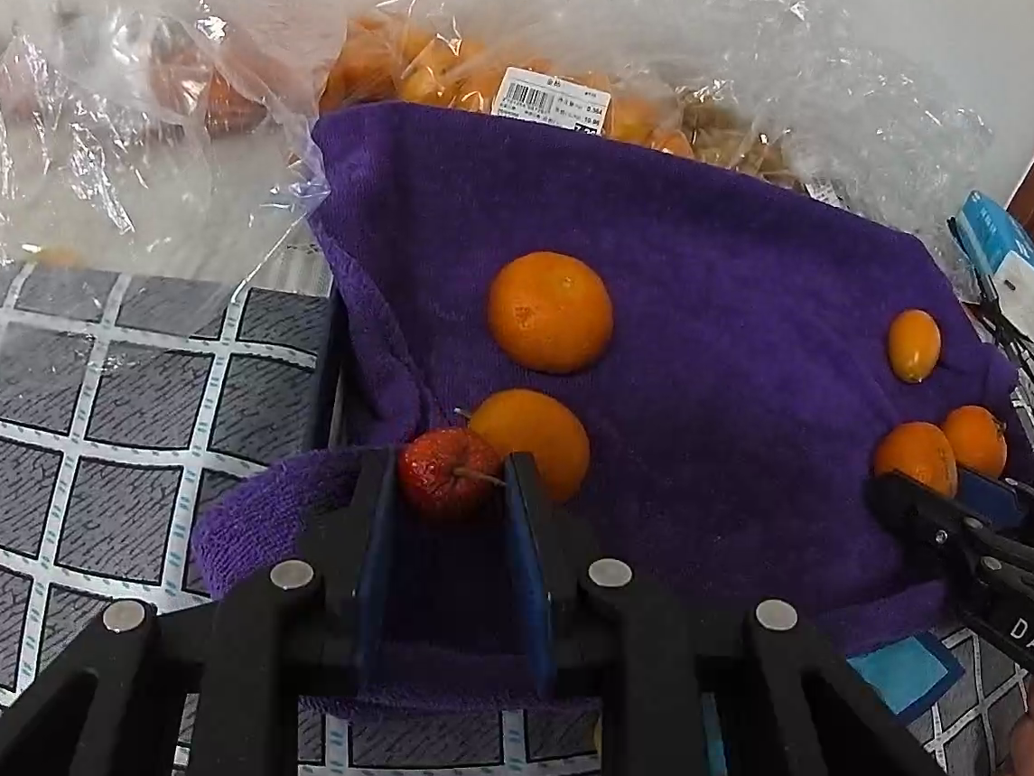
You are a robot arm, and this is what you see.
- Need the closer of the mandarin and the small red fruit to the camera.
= small red fruit
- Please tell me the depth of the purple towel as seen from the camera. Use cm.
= 23.2
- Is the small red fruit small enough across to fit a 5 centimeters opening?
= yes
